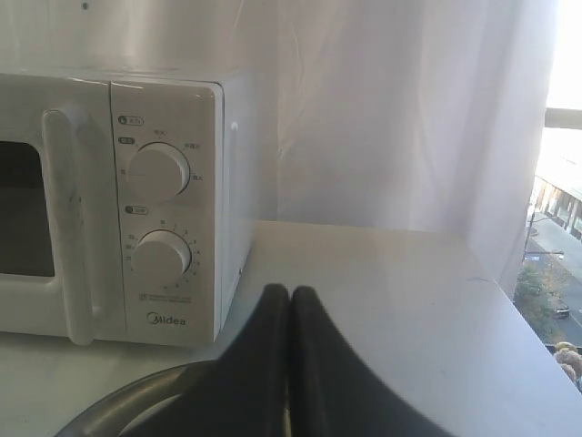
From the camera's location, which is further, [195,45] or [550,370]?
[195,45]

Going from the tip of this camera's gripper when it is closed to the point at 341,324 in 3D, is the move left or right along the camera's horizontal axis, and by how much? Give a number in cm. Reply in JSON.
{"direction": "right", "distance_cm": 5.6}

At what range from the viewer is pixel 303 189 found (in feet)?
2.64

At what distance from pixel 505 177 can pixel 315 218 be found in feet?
1.10

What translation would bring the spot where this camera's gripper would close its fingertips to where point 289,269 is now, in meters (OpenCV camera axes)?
(0.000, 0.061, 0.484)

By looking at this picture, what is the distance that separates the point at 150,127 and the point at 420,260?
448mm

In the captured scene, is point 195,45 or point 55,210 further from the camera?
point 195,45

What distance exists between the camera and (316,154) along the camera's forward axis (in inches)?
30.95

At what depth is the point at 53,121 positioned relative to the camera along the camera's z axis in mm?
318

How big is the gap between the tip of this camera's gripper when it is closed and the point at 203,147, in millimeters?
243

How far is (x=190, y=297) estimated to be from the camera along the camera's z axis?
15.27 inches

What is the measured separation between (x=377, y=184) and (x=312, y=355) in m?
0.73

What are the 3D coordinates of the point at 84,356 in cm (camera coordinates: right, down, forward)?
(-19.1, 14.5, 42.1)

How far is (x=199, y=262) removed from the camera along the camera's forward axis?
0.38 m

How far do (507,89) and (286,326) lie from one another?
2.507ft

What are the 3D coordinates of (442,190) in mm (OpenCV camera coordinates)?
(270, -16, 797)

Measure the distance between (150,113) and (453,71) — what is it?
56.4 cm

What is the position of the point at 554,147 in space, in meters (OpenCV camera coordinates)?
(0.529, -0.105, 0.906)

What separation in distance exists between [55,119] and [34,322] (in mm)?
204

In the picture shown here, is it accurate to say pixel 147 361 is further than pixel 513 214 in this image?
No

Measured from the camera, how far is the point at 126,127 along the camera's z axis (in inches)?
13.34

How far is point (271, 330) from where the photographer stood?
9.1 cm

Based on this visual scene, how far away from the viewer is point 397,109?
0.76 meters

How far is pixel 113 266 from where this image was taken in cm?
38.2

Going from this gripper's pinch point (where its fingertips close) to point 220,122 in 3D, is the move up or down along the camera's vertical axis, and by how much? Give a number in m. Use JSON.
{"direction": "up", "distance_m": 0.092}
